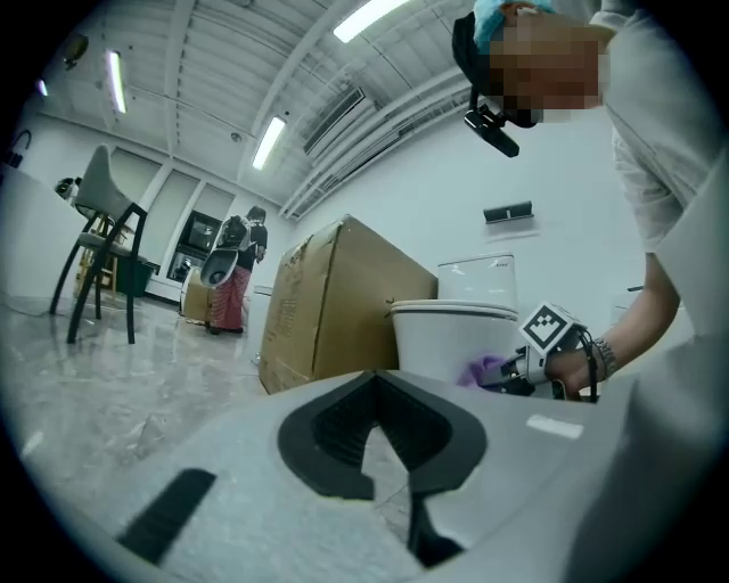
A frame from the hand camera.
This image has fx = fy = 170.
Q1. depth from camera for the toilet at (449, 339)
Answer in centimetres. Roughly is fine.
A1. 34

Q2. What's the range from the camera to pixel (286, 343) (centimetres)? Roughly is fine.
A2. 48

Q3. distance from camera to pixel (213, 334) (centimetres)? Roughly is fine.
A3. 128

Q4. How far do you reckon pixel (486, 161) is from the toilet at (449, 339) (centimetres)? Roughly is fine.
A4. 148

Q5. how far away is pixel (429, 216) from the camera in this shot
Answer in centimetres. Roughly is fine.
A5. 130

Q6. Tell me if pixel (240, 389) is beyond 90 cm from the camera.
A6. No

